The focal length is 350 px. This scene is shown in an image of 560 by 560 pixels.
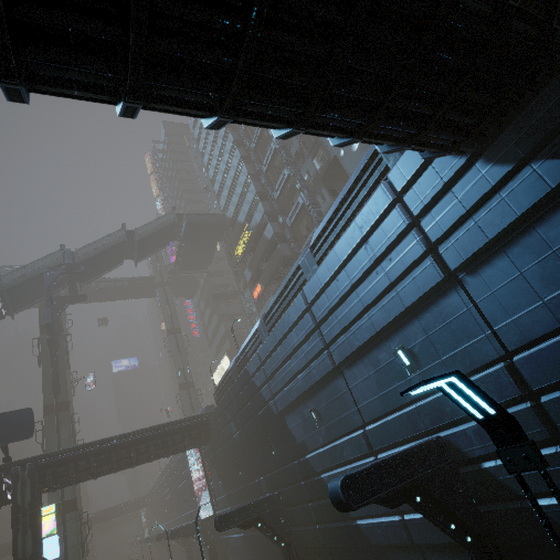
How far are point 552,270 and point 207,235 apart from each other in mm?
46616

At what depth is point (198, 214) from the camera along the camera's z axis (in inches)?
1880

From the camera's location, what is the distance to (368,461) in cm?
1211

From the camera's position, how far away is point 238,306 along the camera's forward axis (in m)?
61.0

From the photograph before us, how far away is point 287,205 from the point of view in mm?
39812

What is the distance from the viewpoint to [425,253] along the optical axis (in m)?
9.73

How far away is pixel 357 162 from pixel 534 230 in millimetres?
23900

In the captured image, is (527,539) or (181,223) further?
(181,223)

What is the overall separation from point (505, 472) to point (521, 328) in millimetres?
3411

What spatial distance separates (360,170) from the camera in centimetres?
1226

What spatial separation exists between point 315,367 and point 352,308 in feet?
11.9

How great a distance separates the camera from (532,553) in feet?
25.5

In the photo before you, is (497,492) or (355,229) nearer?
(497,492)

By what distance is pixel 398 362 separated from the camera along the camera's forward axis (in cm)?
1097

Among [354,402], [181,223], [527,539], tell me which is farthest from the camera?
[181,223]

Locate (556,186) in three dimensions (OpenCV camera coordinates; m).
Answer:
(5.35, -1.81, 7.04)

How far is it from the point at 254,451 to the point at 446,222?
1825 centimetres

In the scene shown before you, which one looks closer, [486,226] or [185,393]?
[486,226]

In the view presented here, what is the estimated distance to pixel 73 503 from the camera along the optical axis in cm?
2983

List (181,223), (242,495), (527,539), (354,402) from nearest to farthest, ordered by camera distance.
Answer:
1. (527,539)
2. (354,402)
3. (242,495)
4. (181,223)

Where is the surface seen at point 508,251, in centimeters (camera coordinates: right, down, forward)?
(512, -63, 803)

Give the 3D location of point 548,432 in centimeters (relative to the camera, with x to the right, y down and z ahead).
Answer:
(561, 319, 727)

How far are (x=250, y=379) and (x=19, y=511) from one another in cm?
1729
